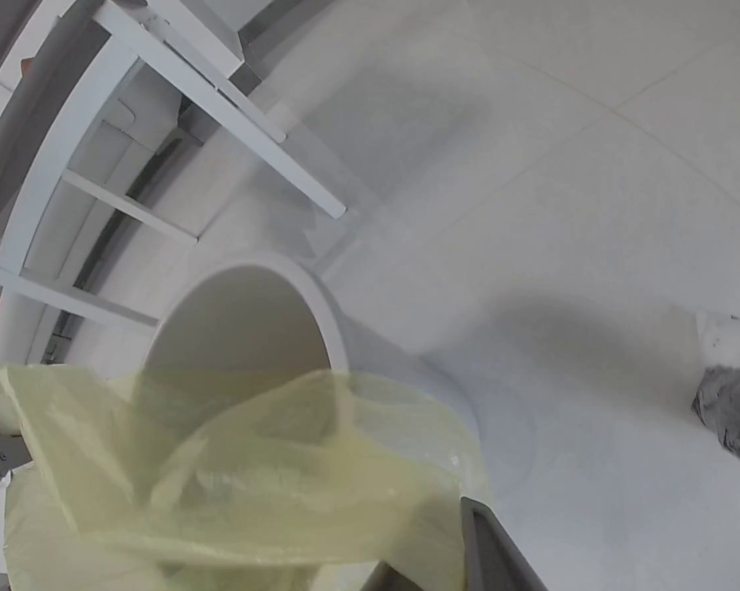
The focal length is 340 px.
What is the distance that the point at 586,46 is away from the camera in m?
0.41

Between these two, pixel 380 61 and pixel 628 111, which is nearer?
pixel 628 111

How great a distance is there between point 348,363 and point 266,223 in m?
0.61

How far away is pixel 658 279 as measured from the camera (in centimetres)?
25.8

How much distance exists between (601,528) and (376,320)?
0.34 meters

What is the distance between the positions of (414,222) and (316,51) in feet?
2.78

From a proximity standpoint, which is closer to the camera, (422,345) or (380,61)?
(422,345)

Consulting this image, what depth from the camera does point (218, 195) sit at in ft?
2.90

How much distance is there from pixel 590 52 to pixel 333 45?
2.464 feet

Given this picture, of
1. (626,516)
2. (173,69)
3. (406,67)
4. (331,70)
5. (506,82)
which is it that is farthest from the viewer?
(331,70)

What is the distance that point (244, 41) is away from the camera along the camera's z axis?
60.46 inches

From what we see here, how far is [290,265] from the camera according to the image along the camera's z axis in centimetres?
18.1

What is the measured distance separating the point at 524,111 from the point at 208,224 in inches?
29.65

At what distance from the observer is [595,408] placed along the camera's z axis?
0.841 feet

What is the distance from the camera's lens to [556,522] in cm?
23.9

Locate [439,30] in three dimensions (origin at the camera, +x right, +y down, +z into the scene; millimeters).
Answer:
(122, -585, 643)

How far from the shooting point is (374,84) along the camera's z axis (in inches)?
26.35

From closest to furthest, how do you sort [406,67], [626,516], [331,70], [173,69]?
[626,516] < [173,69] < [406,67] < [331,70]

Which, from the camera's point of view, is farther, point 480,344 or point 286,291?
point 480,344

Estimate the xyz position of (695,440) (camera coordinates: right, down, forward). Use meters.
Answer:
(0.273, 0.123, 0.193)

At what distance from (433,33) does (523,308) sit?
2.202ft

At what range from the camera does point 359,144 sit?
60.5 cm

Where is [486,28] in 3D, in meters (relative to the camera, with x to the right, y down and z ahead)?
(0.201, -0.533, 0.559)
